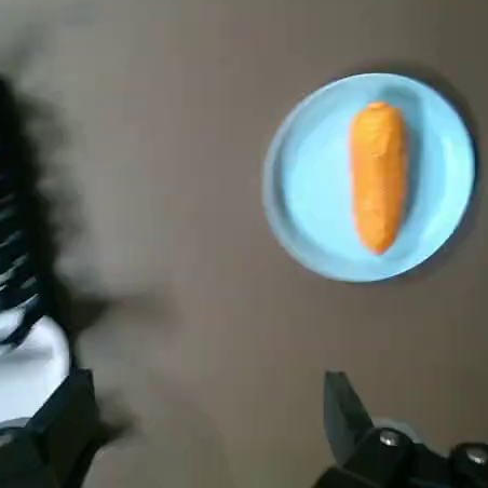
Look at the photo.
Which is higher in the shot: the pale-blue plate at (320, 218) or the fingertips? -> The pale-blue plate at (320, 218).
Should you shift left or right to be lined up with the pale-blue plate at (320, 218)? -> Right.
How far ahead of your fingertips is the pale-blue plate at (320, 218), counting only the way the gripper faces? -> 9.7 inches.
